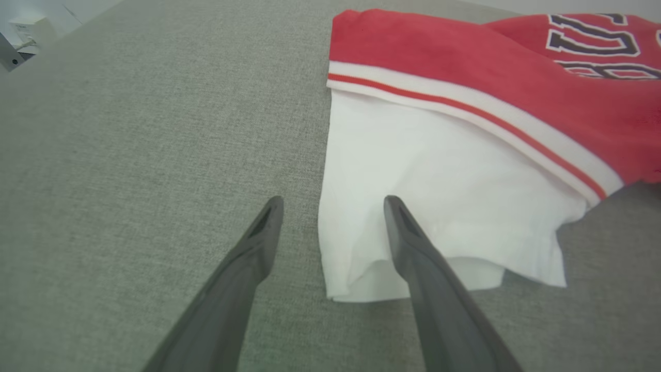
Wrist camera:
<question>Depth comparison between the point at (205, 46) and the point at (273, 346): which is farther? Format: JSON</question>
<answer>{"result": "point at (205, 46)"}</answer>
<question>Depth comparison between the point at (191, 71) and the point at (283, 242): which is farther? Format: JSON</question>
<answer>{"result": "point at (191, 71)"}</answer>
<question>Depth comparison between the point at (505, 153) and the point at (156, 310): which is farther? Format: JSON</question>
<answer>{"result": "point at (505, 153)"}</answer>
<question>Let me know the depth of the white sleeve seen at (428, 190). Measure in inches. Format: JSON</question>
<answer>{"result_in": 4.7}</answer>
